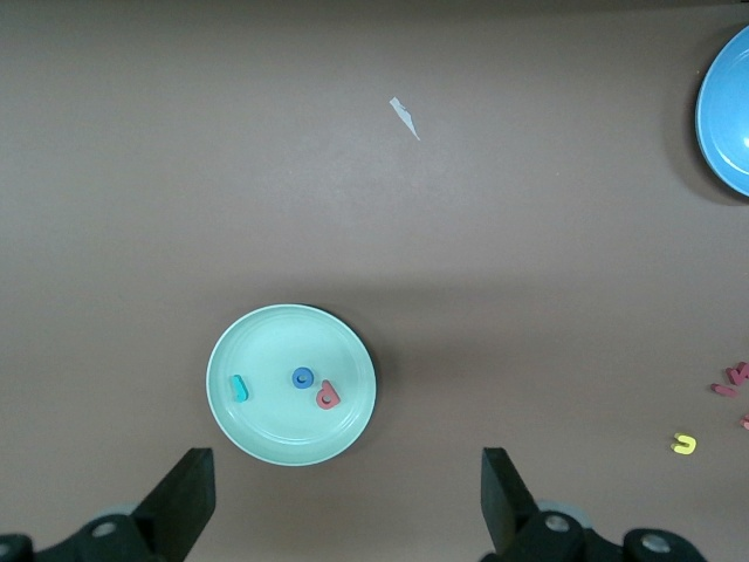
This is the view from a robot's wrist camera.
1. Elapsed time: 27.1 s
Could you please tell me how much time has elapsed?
27.1 s
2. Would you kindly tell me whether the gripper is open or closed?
The gripper is open, with its two fingers spread wide apart.
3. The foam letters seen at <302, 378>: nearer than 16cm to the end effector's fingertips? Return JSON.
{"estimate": false}
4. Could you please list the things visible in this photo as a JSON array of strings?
["turquoise plate", "blue dish", "small colourful letter-shaped pieces", "torn white scrap", "two black gripper fingers", "grey-brown surface"]
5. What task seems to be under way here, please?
Sorting small letters onto a plate
